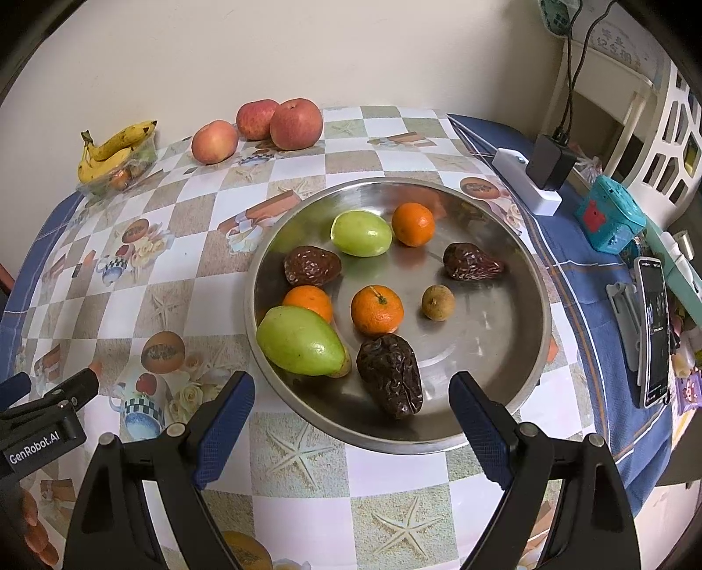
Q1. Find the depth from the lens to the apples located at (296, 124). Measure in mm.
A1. The camera is 289 mm from the apples located at (296, 124).

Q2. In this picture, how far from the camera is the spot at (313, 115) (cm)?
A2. Its depth is about 29.2 cm.

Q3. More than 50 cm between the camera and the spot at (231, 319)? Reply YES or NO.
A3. NO

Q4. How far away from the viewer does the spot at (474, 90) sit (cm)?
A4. Its depth is about 36.5 cm.

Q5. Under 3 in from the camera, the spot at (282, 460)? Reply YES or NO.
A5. NO

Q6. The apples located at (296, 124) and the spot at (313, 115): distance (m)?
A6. I'd say 0.027 m.

